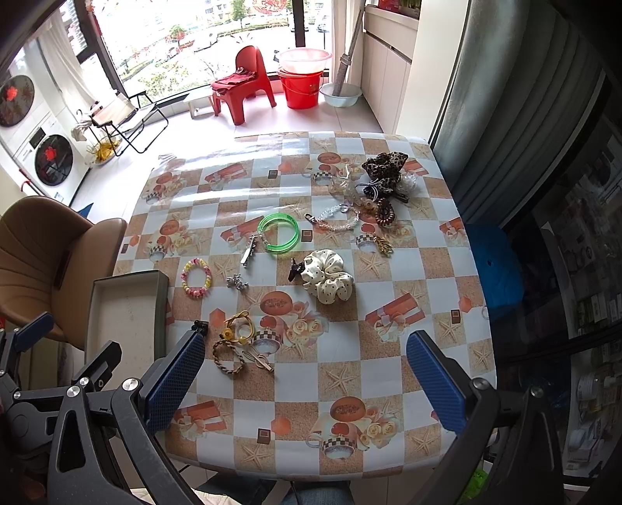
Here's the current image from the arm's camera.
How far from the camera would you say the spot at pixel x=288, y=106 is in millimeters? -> 1593mm
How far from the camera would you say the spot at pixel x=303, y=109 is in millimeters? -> 1571mm
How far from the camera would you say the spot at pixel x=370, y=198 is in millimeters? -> 463mm
